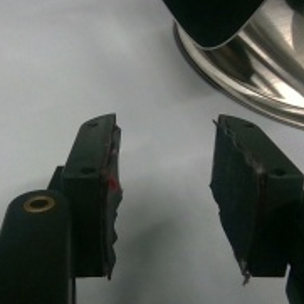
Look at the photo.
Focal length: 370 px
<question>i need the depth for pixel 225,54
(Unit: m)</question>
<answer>Depth: 0.181 m.</answer>
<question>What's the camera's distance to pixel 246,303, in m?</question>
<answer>Somewhere near 0.116 m.</answer>
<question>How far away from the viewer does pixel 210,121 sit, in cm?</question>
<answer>I'd estimate 16.2 cm.</answer>
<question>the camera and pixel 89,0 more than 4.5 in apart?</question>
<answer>yes</answer>
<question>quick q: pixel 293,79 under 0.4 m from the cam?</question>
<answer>yes</answer>
